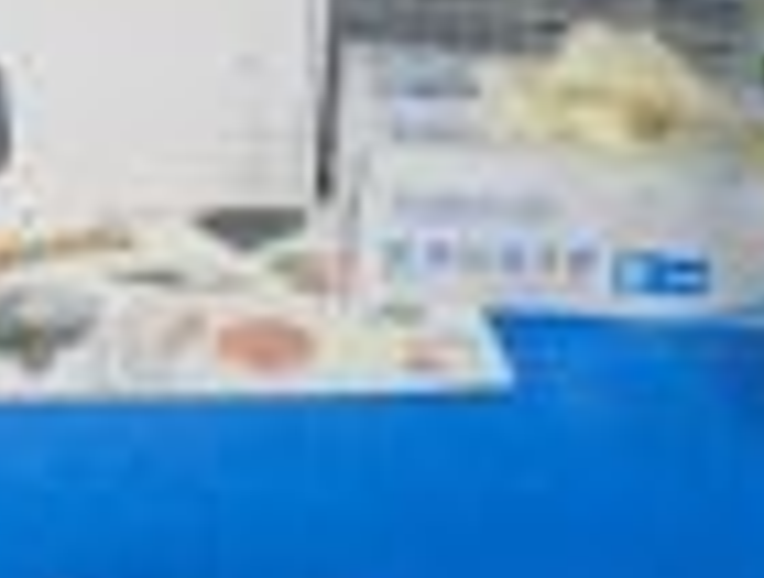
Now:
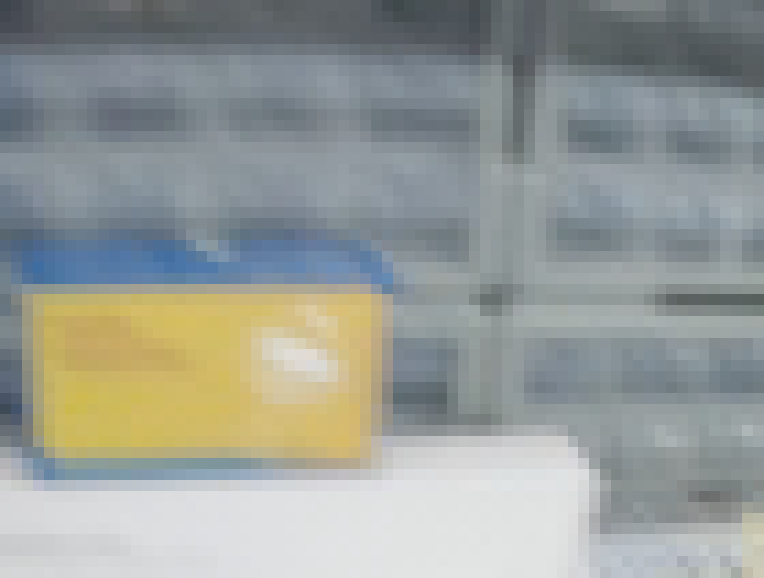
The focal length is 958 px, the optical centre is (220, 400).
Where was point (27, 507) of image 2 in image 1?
out of view
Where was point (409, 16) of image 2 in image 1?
out of view
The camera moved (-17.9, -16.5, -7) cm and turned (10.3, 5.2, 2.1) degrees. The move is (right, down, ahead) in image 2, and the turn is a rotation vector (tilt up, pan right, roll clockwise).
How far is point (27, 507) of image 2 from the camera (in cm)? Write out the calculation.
Match in image 1: out of view, so can't triangulate
Depth by eye ≈ 42.0 cm
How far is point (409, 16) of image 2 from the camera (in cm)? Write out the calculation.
Match in image 1: out of view, so can't triangulate
Depth by eye ≈ 39.8 cm
